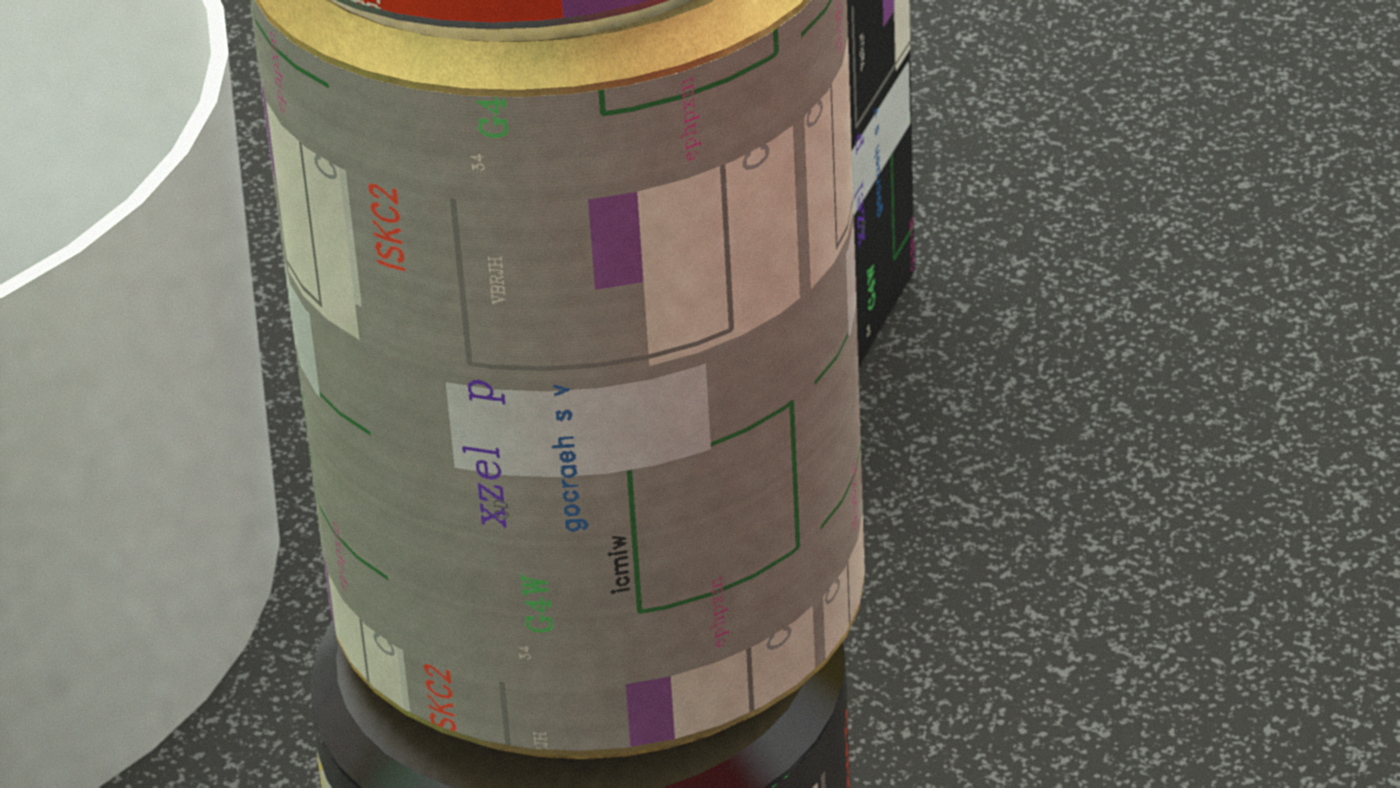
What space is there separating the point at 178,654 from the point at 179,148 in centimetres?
10.2

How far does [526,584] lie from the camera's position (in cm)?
50.4

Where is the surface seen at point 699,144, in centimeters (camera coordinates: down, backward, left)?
(-3.0, -47.1, 0.0)

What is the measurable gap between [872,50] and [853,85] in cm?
1.2

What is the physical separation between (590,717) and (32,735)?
0.24 m

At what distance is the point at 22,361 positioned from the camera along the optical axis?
0.69 meters

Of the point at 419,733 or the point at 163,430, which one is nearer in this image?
the point at 419,733

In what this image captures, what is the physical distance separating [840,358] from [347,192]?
72mm

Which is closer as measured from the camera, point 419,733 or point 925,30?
point 419,733

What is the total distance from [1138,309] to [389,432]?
385 millimetres

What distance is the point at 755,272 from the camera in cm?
48.7

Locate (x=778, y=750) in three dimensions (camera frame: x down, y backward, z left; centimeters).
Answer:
(4.8, -52.9, -1.0)

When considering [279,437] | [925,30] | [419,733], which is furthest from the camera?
[925,30]

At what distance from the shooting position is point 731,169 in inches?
18.74

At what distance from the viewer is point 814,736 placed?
0.53m

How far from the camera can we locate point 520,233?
1.551 ft

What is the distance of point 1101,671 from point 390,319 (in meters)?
0.30

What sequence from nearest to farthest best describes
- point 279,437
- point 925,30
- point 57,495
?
point 57,495, point 279,437, point 925,30

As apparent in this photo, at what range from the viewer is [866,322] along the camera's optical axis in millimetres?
846

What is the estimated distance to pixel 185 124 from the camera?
799 millimetres

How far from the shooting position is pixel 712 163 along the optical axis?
18.66 inches

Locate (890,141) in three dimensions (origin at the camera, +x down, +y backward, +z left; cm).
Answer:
(-5.3, -84.0, -4.0)

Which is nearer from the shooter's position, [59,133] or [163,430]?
[163,430]
